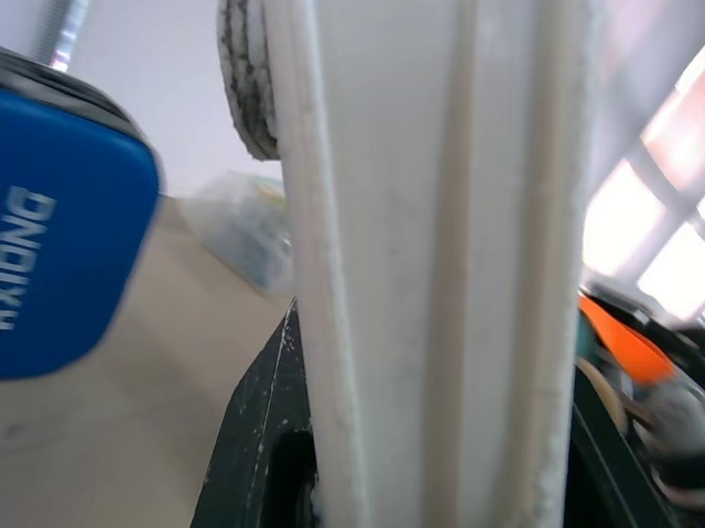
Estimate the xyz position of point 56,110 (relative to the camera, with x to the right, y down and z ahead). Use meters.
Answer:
(-0.167, -0.088, 0.243)

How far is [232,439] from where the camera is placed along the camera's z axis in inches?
2.38

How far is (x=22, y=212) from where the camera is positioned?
0.255 m

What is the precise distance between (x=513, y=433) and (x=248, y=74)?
0.065 meters

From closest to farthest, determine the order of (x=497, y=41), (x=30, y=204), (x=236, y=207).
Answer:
(x=497, y=41)
(x=30, y=204)
(x=236, y=207)

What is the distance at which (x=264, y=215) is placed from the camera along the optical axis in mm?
613

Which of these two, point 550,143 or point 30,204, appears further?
point 30,204

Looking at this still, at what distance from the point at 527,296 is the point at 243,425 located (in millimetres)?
45

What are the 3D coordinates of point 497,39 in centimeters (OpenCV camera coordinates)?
(1.9, -3.1, 5.8)

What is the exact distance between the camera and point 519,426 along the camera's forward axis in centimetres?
6.4

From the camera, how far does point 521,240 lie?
6.2cm

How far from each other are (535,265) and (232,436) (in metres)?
0.049

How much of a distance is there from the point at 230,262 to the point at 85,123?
0.373 m

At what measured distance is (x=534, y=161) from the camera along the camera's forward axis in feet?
0.198

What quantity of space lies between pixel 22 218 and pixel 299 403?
27.4 centimetres

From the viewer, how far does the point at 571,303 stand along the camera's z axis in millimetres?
63

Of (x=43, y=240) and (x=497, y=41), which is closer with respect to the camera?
(x=497, y=41)

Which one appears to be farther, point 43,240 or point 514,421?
point 43,240

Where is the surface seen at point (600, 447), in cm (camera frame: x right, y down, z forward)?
(3.8, 2.8, 6.5)

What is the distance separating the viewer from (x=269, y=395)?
65 mm

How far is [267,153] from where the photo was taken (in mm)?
66

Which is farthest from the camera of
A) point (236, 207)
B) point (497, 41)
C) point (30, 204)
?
point (236, 207)

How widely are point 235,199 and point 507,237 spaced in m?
0.593
